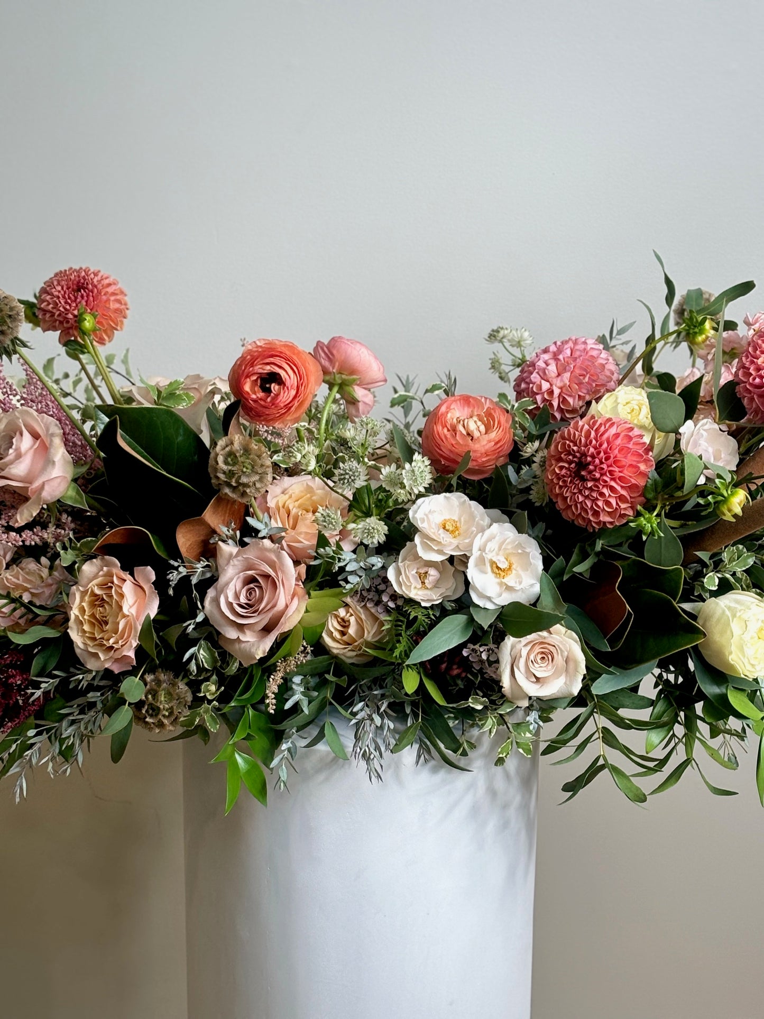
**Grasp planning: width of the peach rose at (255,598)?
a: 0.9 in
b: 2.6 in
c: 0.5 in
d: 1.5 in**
b

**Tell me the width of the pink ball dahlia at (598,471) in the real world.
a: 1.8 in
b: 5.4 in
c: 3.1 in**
c

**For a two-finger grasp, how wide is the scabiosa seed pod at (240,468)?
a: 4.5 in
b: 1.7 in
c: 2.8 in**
b

